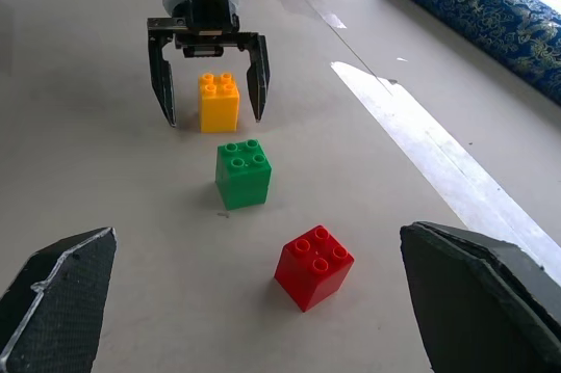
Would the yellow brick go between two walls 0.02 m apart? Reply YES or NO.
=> NO
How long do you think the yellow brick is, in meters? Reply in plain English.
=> That's around 0.046 m.
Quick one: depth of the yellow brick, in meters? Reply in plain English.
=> Somewhere near 0.331 m.
